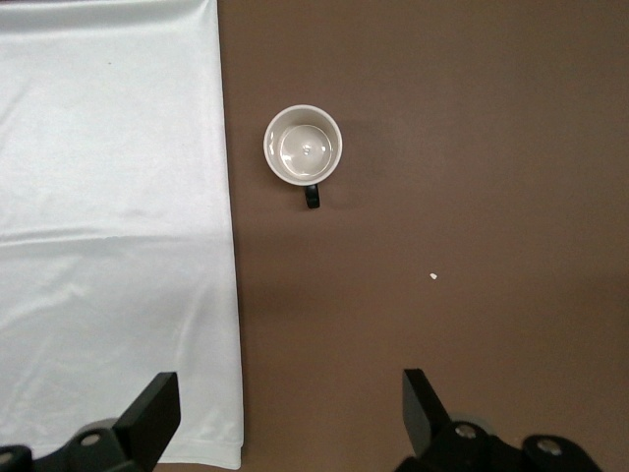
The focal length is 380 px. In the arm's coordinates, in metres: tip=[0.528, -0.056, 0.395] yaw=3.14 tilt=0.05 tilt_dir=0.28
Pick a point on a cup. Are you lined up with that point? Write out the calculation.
Cup: pixel (302, 137)
Spot straight below the gripper: (319, 242)
Gap right in the image ≈ -0.023 m
Gap up in the image ≈ 0.151 m
Image right, in the arm's axes = (cos(yaw), sin(yaw)) = (cos(3.14), sin(3.14)) = (-1.000, 0.002)
Image up, in the arm's axes = (-sin(yaw), cos(yaw)) = (-0.002, -1.000)
Move = gap right · image right + gap up · image up = -0.023 · (-1.000, 0.002) + 0.151 · (-0.002, -1.000) = (0.023, -0.151) m
Target = tip + move = (0.528, -0.056) + (0.023, -0.151) = (0.551, -0.207) m
Length of the move = √(0.023² + (-0.151)²) = 0.153 m
Lined up (within 0.02 m)? 0.153 ≥ 0.02, so no
